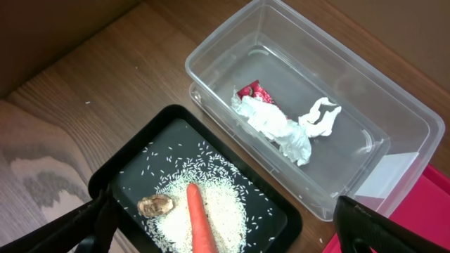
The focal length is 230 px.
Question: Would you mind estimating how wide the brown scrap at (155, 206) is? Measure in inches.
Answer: approximately 1.2 inches

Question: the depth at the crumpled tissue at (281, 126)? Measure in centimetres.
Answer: approximately 33.2 centimetres

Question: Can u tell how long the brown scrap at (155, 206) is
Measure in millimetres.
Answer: approximately 50 millimetres

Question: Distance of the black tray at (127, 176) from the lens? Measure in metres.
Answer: approximately 0.367 metres

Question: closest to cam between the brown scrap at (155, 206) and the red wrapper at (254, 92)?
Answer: the brown scrap

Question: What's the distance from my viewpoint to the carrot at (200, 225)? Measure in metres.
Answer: approximately 0.324 metres

